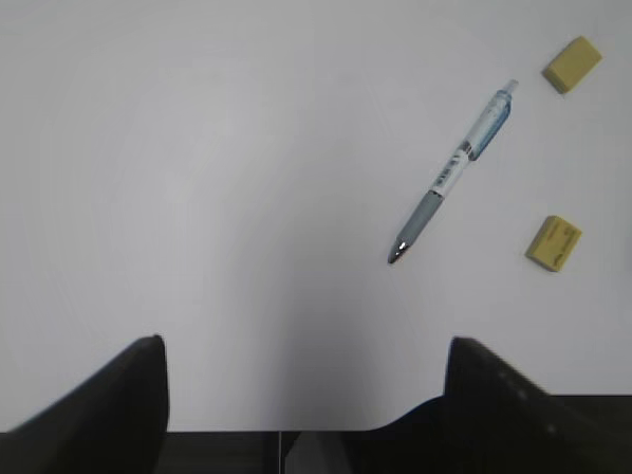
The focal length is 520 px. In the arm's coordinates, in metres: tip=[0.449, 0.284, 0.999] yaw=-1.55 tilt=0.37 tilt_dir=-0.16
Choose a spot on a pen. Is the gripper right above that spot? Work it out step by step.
Pen: at (497, 111)
Going straight down, the gripper lands at: (276, 281)
Gap right in the image: about 0.145 m
Gap up in the image: about 0.113 m
Image right, in the arm's axes = (cos(yaw), sin(yaw)) = (cos(-1.55), sin(-1.55)) = (0.021, -1.000)
Image up, in the arm's axes = (-sin(yaw), cos(yaw)) = (1.000, 0.021)
Move = gap right * image right + gap up * image up = 0.145 * (0.021, -1.000) + 0.113 * (1.000, 0.021) = (0.116, -0.143) m
Target = tip + move = (0.449, 0.284) + (0.116, -0.143) = (0.565, 0.141) m
Distance to move = sqrt(0.116^2 + (-0.143)^2) = 0.184 m
Lined up (within 0.02 m)? 0.184 >= 0.02, so no
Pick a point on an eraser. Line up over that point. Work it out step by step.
Eraser: at (576, 60)
Going straight down, the gripper lands at: (276, 281)
Gap right in the image: about 0.198 m
Gap up in the image: about 0.147 m
Image right, in the arm's axes = (cos(yaw), sin(yaw)) = (cos(-1.55), sin(-1.55)) = (0.021, -1.000)
Image up, in the arm's axes = (-sin(yaw), cos(yaw)) = (1.000, 0.021)
Move = gap right * image right + gap up * image up = 0.198 * (0.021, -1.000) + 0.147 * (1.000, 0.021) = (0.151, -0.195) m
Target = tip + move = (0.449, 0.284) + (0.151, -0.195) = (0.600, 0.089) m
Distance to move = sqrt(0.151^2 + (-0.195)^2) = 0.247 m
Already lined up (within 0.02 m)? 0.247 >= 0.02, so no
